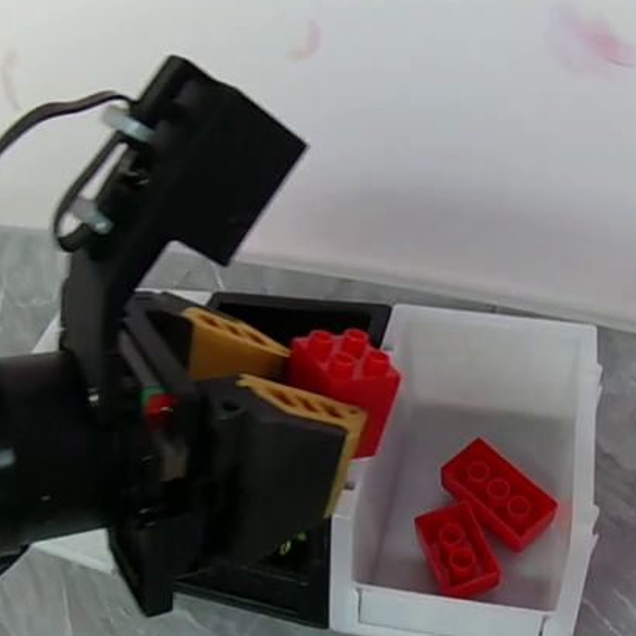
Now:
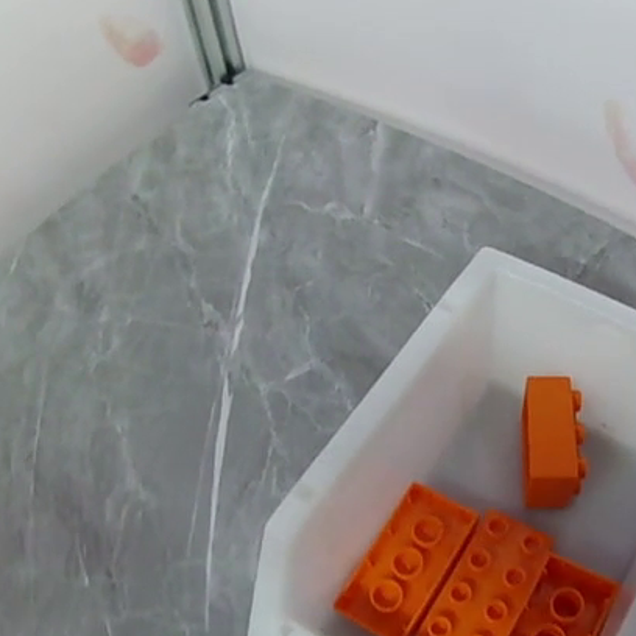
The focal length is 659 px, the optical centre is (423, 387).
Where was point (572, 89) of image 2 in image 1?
hidden
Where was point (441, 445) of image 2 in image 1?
hidden
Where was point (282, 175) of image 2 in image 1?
[8, 290]
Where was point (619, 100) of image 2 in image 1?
hidden
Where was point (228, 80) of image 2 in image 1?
out of view
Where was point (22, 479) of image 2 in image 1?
out of view
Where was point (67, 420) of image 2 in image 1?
out of view
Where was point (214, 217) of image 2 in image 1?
out of view
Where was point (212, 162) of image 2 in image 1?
out of view
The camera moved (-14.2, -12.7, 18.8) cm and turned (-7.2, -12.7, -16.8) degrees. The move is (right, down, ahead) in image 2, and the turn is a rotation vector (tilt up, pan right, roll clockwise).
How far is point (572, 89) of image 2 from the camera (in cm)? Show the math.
Same point in image 1: hidden, so can't triangulate
Depth by eye ~ 36.1 cm
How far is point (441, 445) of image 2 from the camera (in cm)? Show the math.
Same point in image 1: hidden, so can't triangulate
Depth by eye ~ 29.2 cm
